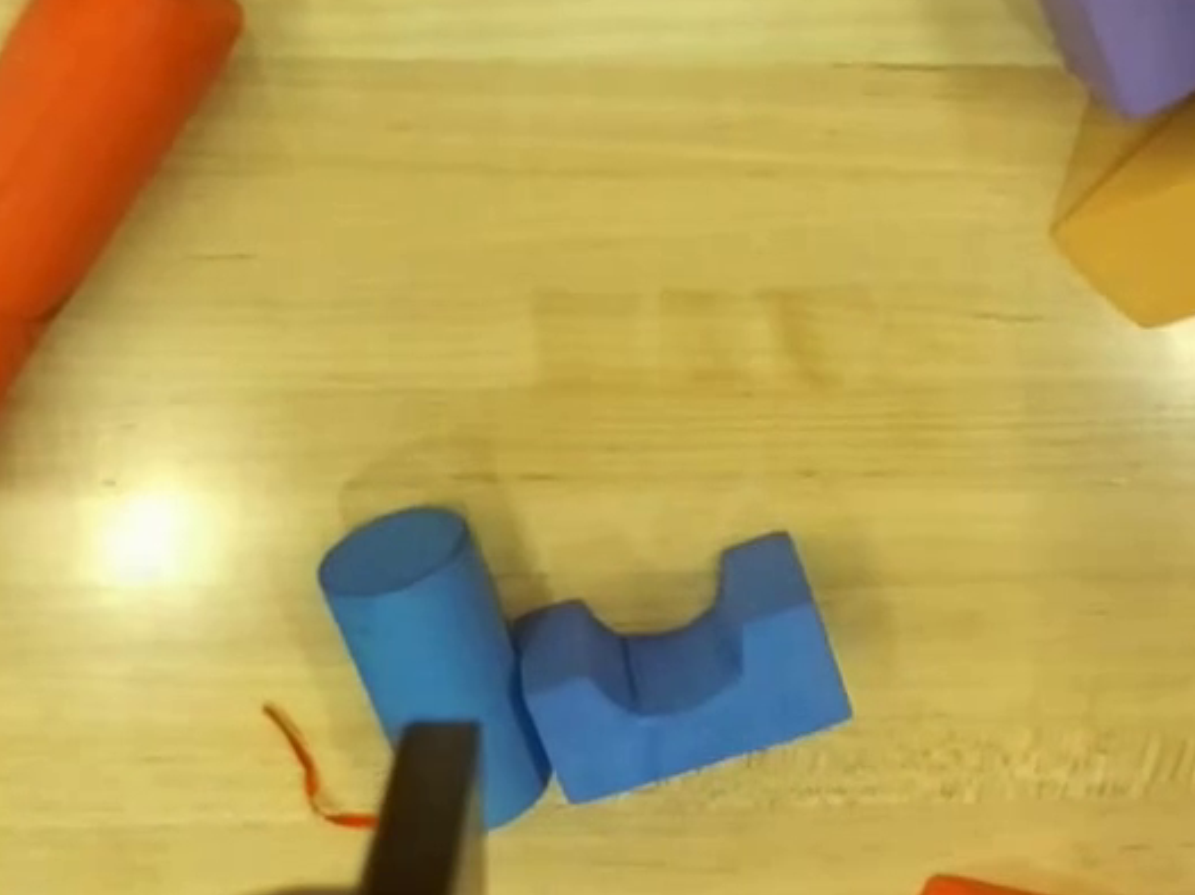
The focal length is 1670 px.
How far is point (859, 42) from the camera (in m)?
0.369
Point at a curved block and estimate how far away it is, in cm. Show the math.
Position in the image: (407, 578)
Edges: (377, 518), (510, 819)
Apparent span = √((510 − 377)² + (819 − 518)²) = 329 px
True span ≈ 8.3 cm
Depth = focal length × true span / apparent span = 1670 × 8.3 / 329 = 42.1 cm
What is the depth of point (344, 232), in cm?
38.4
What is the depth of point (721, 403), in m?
0.413
